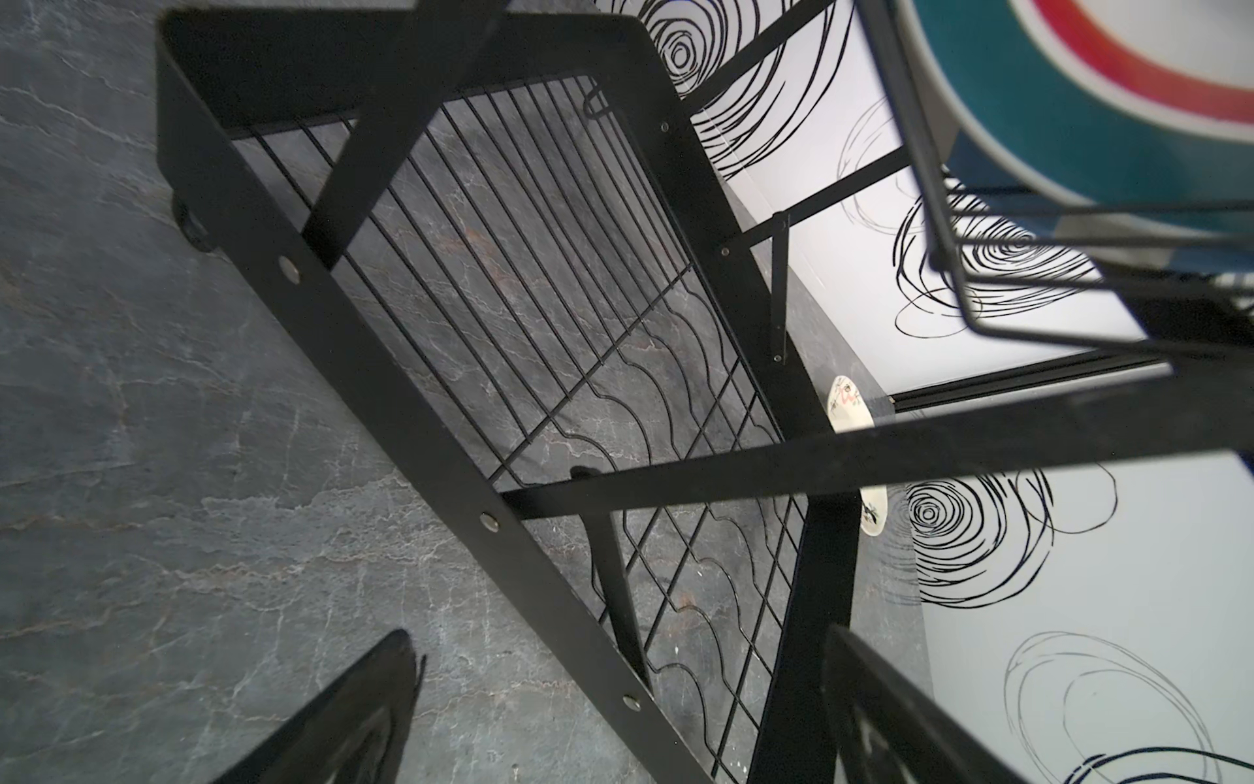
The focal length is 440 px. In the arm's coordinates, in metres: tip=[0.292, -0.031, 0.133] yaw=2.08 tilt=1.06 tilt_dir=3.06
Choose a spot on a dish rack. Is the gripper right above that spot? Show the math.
Dish rack: at (516, 287)
Spot straight below the gripper: (396, 613)
Offset right in the picture: about 0.038 m
Offset up in the picture: about 0.156 m
Picture right, in the arm's axes = (cos(yaw), sin(yaw)) = (cos(2.08), sin(2.08)) = (-0.487, 0.873)
Picture up, in the arm's axes = (-sin(yaw), cos(yaw)) = (-0.873, -0.487)
Move = offset right * picture right + offset up * picture up = 0.038 * (-0.487, 0.873) + 0.156 * (-0.873, -0.487) = (-0.155, -0.043) m
Goal = tip + move = (0.292, -0.031) + (-0.155, -0.043) = (0.137, -0.074) m
Distance to move = sqrt((-0.155)^2 + (-0.043)^2) = 0.161 m
Lined up (within 0.02 m)? 0.161 >= 0.02, so no
